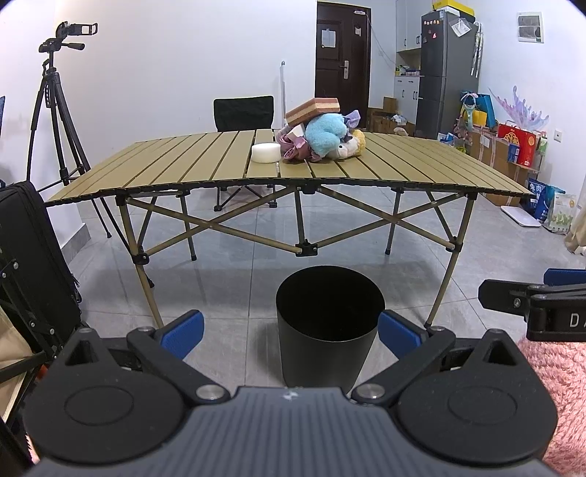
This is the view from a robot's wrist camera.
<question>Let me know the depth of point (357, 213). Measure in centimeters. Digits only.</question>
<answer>147.1</answer>
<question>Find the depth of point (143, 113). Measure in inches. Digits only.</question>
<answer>70.7</answer>
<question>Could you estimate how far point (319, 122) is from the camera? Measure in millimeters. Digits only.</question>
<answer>499</answer>
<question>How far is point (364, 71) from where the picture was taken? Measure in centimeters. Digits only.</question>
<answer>368.6</answer>
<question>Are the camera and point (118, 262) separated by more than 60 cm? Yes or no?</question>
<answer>Yes.</answer>
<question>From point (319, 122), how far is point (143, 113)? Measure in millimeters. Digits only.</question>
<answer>1995</answer>
